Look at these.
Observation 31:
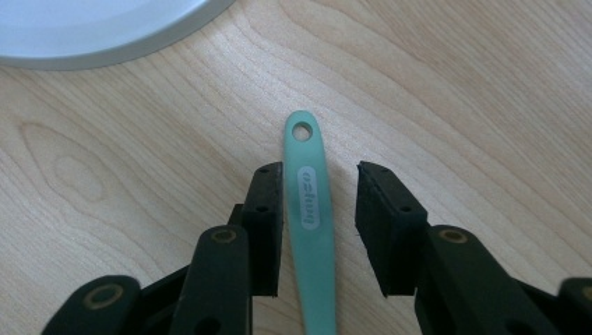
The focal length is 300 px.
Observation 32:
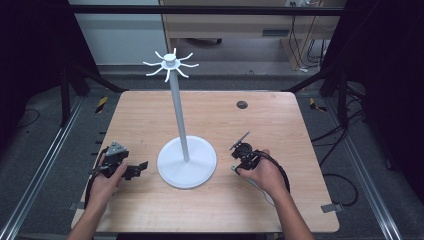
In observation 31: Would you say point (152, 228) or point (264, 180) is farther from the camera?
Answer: point (152, 228)
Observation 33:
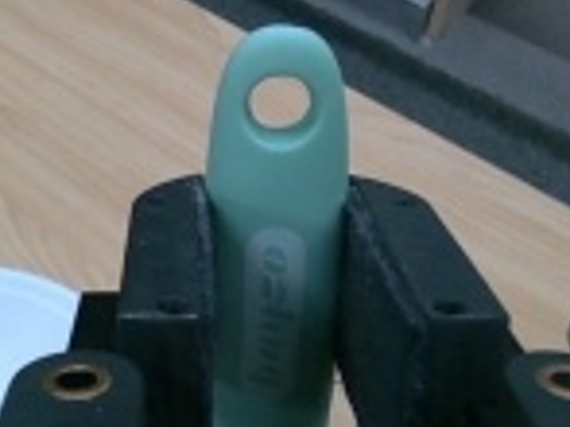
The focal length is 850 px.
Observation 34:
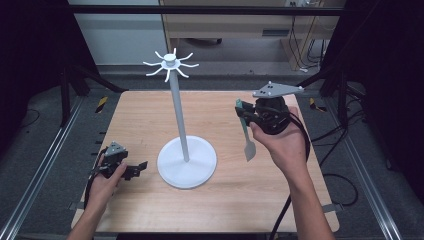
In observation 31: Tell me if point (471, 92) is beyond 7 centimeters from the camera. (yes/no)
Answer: yes
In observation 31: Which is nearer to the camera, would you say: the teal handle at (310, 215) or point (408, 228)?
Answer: point (408, 228)
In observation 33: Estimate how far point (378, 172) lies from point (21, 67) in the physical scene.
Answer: 25.4 centimeters
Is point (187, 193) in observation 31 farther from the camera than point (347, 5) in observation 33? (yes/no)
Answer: no
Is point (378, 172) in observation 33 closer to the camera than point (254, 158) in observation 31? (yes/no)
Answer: no
